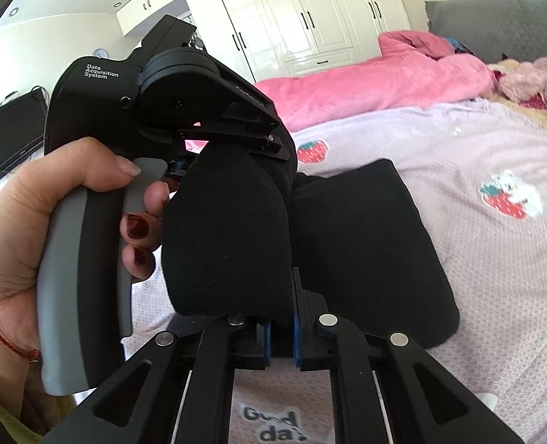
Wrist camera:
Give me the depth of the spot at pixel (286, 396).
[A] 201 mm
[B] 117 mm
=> B
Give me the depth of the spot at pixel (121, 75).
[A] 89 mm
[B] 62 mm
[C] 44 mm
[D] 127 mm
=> B
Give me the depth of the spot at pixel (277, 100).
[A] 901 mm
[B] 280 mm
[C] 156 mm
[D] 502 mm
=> D
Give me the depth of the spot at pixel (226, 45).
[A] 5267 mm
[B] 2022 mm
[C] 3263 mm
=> B
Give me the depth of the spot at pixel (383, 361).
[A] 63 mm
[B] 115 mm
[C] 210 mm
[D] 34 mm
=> A
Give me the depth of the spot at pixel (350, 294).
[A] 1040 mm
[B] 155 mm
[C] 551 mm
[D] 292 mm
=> B
